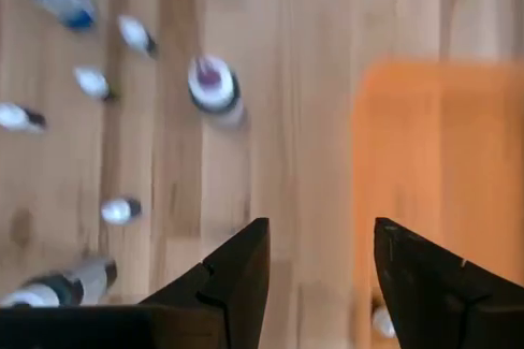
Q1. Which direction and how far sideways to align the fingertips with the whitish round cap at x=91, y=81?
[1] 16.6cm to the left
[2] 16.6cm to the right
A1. [1] 16.6cm to the left

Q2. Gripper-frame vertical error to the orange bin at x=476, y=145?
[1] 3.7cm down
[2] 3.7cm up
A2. [1] 3.7cm down

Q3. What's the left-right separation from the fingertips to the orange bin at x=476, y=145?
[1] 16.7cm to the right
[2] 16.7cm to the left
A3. [1] 16.7cm to the right

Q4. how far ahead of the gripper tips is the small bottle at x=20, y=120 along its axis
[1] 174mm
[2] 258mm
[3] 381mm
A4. [1] 174mm

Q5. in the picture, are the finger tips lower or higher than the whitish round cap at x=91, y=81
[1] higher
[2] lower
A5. [2] lower

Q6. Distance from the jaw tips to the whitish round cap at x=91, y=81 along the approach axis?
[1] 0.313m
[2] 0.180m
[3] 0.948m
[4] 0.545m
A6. [2] 0.180m

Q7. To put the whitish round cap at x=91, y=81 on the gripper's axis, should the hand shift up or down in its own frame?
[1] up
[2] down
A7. [1] up

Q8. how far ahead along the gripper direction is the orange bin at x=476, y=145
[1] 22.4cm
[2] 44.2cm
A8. [1] 22.4cm

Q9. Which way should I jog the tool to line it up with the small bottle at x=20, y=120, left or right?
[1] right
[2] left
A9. [2] left

